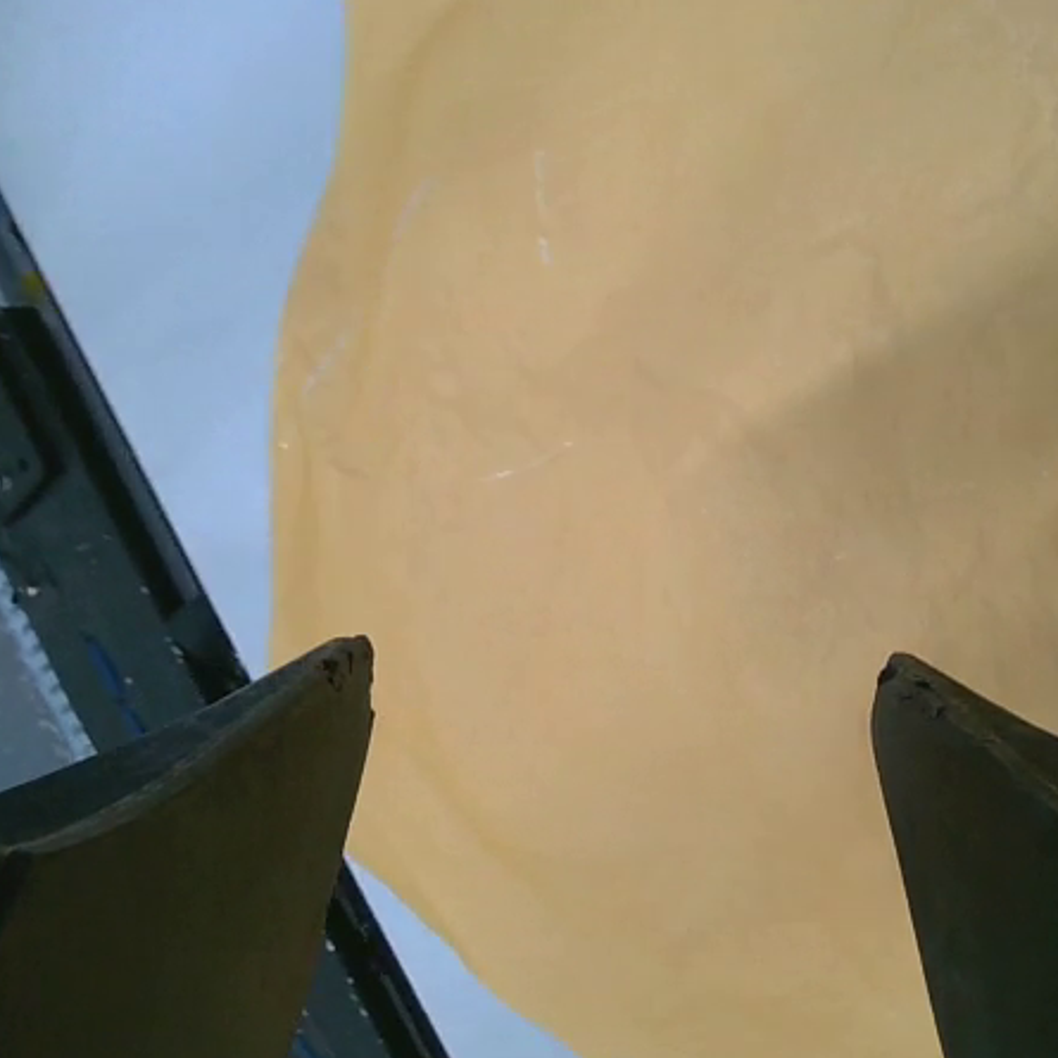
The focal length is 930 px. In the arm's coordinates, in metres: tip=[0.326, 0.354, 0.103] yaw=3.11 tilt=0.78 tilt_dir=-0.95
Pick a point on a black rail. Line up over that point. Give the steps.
Black rail: at (13, 462)
Spot straight below the gripper: (805, 548)
Gap right in the image ≈ -0.358 m
Gap up in the image ≈ -0.016 m (as if seen from straight overhead; perspective puts the point's pixel above the landing spot)
Image right, in the arm's axes = (cos(yaw), sin(yaw)) = (cos(3.11), sin(3.11)) = (-1.000, 0.032)
Image up, in the arm's axes = (-sin(yaw), cos(yaw)) = (-0.032, -1.000)
Move = gap right * image right + gap up * image up = -0.358 * (-1.000, 0.032) + (-0.016) * (-0.032, -1.000) = (0.359, 0.005) m
Target = tip + move = (0.326, 0.354) + (0.359, 0.005) = (0.685, 0.359) m
Length of the move = sqrt(0.359^2 + 0.005^2) = 0.359 m
Already lined up (within 0.02 m)? 0.359 >= 0.02, so no
